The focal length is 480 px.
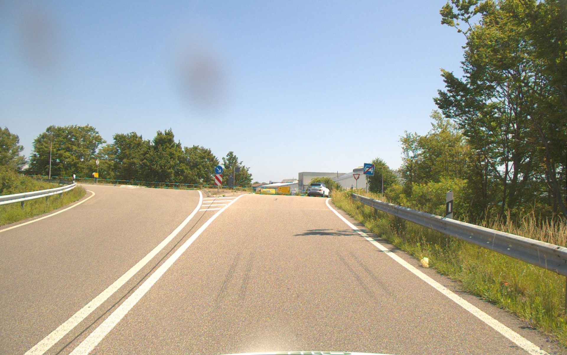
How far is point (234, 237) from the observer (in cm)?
1140

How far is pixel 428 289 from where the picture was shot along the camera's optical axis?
20.9ft

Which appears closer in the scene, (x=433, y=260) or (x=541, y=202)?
(x=433, y=260)

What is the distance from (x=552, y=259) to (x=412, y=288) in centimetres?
176

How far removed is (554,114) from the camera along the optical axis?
12.2 meters

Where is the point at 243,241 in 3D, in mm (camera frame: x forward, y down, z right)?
(10977, 1462, -1034)

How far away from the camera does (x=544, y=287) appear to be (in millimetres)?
6279

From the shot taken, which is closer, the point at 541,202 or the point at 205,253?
the point at 205,253

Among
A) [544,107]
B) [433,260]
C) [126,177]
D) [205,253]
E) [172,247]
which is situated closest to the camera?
[433,260]

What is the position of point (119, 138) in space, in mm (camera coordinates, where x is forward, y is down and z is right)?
(74622, -5430, -26420)

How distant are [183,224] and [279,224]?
2.89 metres

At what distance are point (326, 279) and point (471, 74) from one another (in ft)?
44.9

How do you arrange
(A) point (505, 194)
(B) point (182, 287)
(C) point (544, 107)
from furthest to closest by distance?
(A) point (505, 194)
(C) point (544, 107)
(B) point (182, 287)

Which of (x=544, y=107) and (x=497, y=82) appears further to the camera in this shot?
(x=497, y=82)

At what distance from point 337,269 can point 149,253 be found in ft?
12.4

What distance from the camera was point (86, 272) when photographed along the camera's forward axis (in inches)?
289

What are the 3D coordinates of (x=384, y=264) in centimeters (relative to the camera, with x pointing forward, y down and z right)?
(823, 148, 166)

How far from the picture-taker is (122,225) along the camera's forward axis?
1401 cm

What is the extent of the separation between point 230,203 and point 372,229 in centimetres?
1244

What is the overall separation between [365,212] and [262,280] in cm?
1138

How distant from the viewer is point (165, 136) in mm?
74041

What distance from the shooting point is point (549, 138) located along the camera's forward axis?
40.3ft

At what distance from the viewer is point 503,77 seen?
18370 mm
